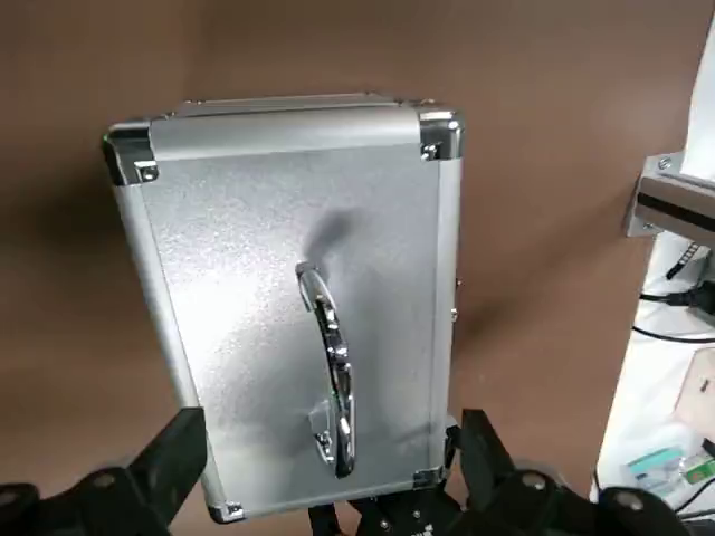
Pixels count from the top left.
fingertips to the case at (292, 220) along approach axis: 0.049 metres.
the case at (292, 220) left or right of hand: Left.
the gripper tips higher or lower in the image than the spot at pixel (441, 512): Higher.
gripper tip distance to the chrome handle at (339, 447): 0.052 metres.
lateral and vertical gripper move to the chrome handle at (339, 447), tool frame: 0.002 metres to the left, then 0.034 metres down.
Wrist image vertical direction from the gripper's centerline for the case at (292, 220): Up.
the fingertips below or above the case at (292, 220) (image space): Below.
